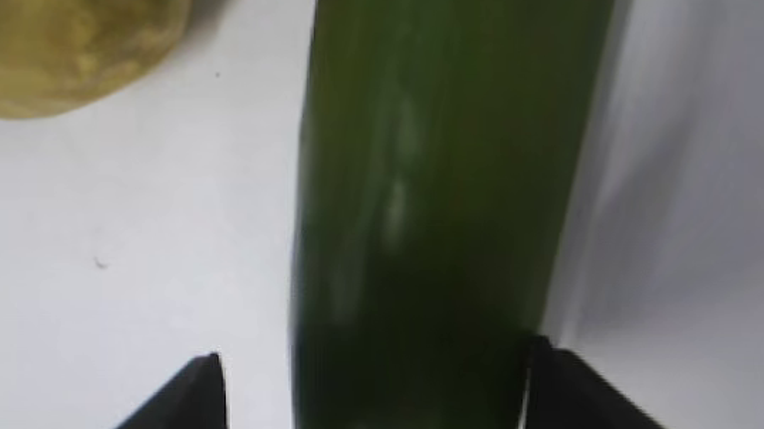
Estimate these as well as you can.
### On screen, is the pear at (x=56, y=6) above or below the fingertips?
The pear at (x=56, y=6) appears above the fingertips in the picture.

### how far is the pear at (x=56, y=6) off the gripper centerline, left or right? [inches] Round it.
Probably 2 in left.

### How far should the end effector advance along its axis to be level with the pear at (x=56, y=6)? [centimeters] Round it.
2 cm ahead.

